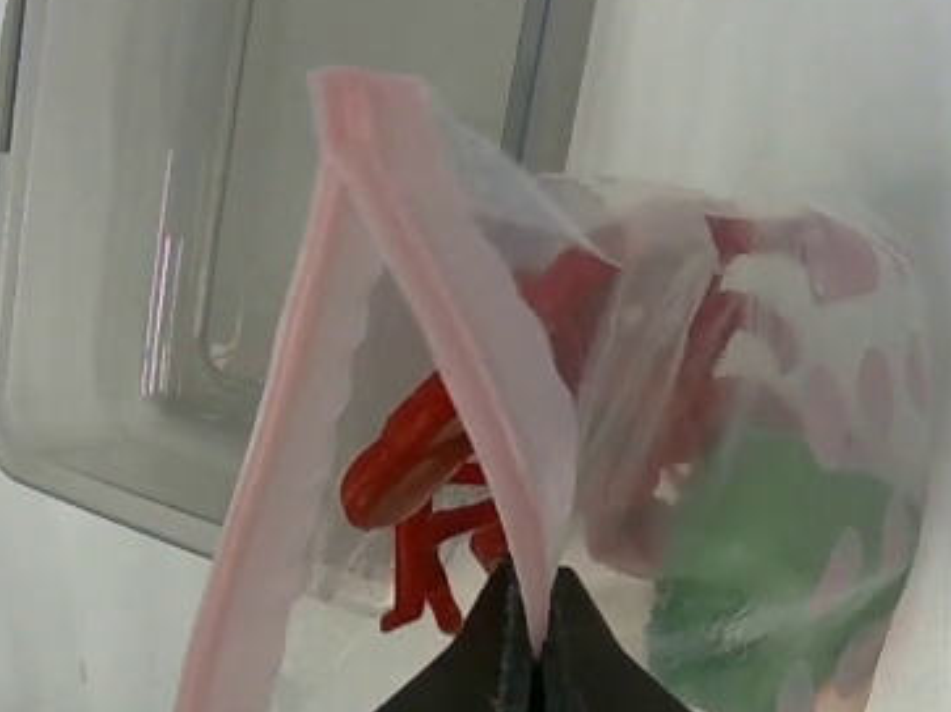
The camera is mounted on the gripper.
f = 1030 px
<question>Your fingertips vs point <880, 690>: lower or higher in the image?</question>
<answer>higher</answer>
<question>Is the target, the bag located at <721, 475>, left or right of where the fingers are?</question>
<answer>right</answer>
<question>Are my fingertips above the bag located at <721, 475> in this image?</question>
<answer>no</answer>
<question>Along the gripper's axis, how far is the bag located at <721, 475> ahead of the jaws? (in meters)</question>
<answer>0.156</answer>
